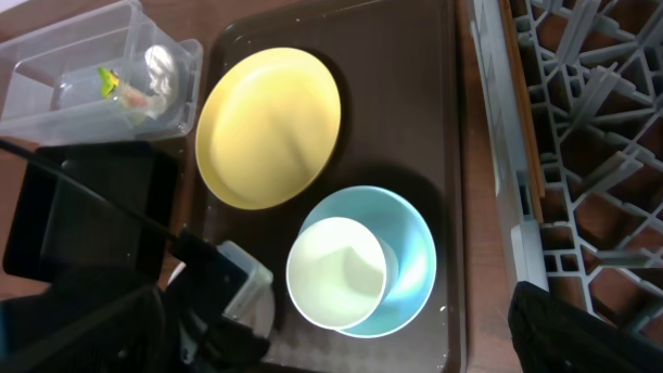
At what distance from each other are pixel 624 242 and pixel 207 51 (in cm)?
48.7

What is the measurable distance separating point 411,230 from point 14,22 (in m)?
0.912

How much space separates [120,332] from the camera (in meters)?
0.078

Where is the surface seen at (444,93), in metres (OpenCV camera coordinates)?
(0.105, -0.087, 0.329)

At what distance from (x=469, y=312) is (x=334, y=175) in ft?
0.570

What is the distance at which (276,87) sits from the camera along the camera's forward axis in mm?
407

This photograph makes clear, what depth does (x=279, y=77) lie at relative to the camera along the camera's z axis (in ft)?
1.334

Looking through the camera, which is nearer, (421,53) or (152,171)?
(421,53)

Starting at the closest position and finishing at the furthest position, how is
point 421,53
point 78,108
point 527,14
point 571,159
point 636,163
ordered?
point 636,163
point 571,159
point 527,14
point 421,53
point 78,108

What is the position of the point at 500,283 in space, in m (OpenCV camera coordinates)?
(0.136, 0.078, 0.284)

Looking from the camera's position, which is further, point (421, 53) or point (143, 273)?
point (143, 273)

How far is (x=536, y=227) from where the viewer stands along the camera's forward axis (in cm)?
19.5

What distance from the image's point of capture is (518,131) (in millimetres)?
208

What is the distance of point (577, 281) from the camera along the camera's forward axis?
251mm

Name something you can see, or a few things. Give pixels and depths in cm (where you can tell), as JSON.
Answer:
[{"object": "blue bowl", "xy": [413, 253], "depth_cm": 30.7}, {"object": "yellow plate", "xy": [269, 128], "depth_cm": 39.9}, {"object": "brown tray", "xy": [419, 90], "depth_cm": 34.0}, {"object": "white bowl", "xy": [338, 272]}]

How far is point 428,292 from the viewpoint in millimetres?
257

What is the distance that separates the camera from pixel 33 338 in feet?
0.432

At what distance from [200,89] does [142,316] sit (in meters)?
0.419
